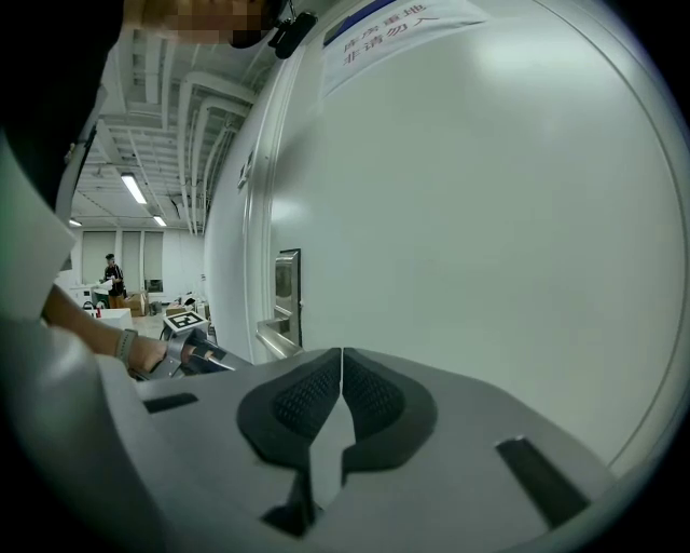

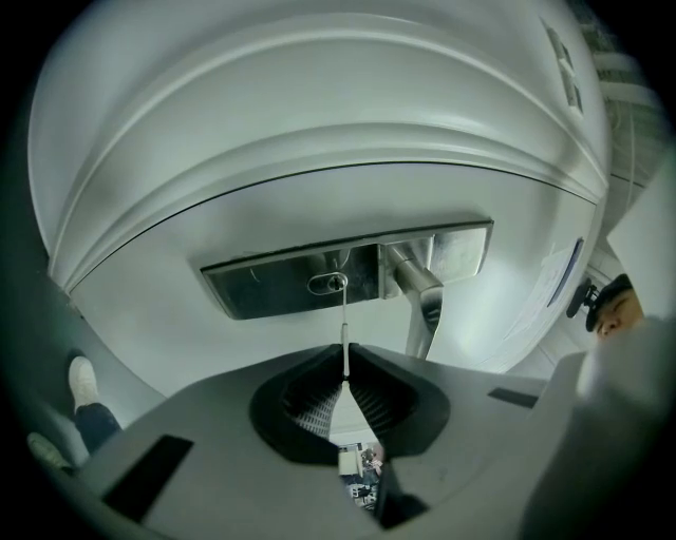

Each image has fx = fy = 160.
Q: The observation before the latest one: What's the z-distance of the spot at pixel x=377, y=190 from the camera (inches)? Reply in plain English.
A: The camera is separated from the spot at pixel x=377, y=190 by 6.0 inches.
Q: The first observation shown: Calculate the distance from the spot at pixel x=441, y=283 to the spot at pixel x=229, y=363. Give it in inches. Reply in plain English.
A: The spot at pixel x=441, y=283 and the spot at pixel x=229, y=363 sit about 11.0 inches from each other.
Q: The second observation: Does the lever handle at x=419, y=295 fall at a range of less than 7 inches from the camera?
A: Yes.
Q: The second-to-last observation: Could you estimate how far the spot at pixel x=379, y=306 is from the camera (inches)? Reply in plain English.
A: Seen from the camera, the spot at pixel x=379, y=306 lies at a depth of 6.1 inches.
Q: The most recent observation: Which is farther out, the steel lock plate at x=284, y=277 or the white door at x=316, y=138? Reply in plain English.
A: When the steel lock plate at x=284, y=277 and the white door at x=316, y=138 are compared by camera distance, the farther is the steel lock plate.
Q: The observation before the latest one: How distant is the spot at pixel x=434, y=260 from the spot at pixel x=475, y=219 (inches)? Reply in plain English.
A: A string stretched from the spot at pixel x=475, y=219 to the spot at pixel x=434, y=260 would measure 1.7 inches.
